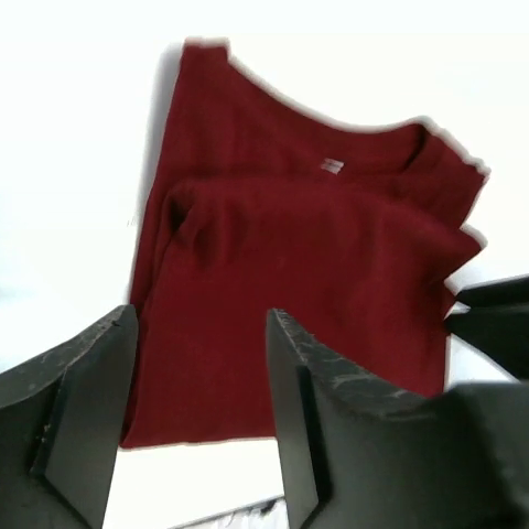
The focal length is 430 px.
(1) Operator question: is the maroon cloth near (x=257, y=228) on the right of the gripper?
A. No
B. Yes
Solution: B. Yes
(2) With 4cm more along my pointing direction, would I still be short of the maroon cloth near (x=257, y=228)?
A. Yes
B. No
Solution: A. Yes
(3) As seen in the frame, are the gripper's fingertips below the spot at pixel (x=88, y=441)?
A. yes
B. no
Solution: B. no
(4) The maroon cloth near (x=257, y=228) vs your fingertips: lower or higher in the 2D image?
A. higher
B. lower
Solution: A. higher
